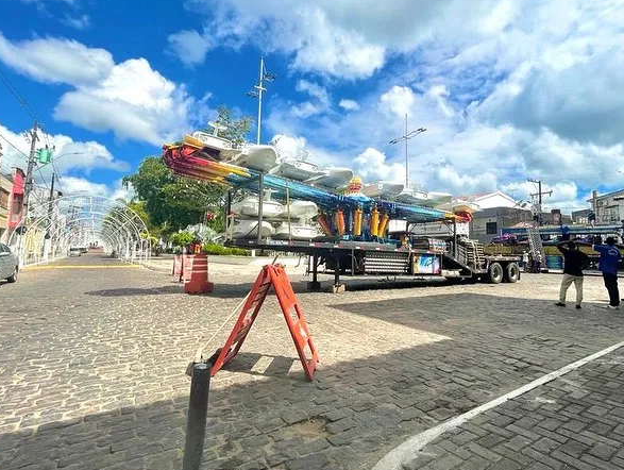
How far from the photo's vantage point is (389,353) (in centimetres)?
532

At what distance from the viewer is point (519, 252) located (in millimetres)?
26464

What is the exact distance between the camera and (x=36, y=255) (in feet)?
101

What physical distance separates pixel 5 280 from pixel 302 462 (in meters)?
18.1

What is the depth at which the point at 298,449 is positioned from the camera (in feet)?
9.53

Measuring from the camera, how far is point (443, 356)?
16.8 ft

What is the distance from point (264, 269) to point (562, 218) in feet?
177

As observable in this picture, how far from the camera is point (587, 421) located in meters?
3.14

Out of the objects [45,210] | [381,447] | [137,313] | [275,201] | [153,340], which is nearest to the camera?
[381,447]

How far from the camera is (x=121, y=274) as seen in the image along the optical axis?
20628 mm

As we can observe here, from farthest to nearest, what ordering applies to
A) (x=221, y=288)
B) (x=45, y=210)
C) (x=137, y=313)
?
(x=45, y=210) → (x=221, y=288) → (x=137, y=313)

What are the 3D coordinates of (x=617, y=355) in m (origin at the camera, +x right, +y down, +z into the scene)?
(4.29, 1.69, 5.05)

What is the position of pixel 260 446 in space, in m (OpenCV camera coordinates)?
(-0.37, 1.58, 2.96)

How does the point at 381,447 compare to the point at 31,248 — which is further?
the point at 31,248

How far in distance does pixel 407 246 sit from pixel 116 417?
12.2m

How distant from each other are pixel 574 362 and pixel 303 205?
338 inches

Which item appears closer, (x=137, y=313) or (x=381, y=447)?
(x=381, y=447)

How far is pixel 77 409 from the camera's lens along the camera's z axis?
147 inches

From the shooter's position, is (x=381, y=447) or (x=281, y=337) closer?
(x=381, y=447)

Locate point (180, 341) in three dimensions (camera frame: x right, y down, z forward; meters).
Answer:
(-1.99, 1.64, 6.12)

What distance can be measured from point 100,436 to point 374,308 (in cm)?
684

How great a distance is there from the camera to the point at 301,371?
4633 millimetres

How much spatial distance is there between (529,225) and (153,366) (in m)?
32.0
